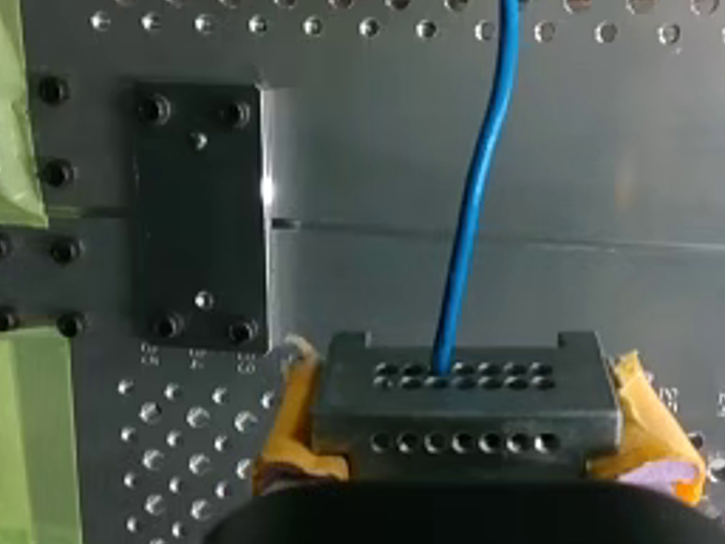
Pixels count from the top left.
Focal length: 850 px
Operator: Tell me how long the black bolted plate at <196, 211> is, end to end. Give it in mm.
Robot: It comes to about 99 millimetres.
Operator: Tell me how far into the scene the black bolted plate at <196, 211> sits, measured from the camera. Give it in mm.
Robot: 315 millimetres from the camera.
